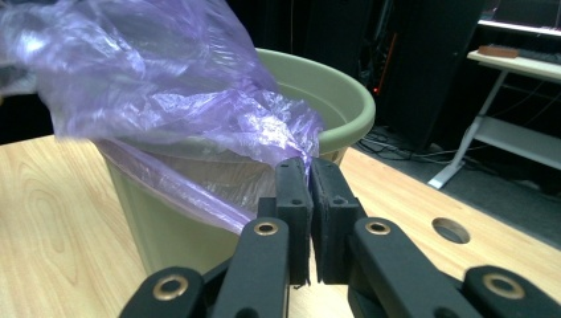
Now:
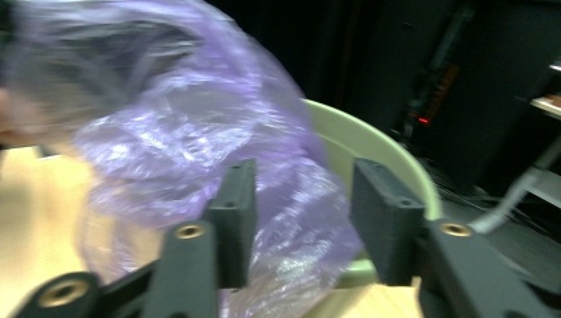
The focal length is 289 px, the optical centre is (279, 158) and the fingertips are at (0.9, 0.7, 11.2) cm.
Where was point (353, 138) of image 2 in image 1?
[308, 79]
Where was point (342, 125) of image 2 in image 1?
[296, 68]
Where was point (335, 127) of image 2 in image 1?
[289, 72]
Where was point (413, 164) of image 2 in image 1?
[362, 90]
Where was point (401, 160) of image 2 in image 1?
[351, 88]
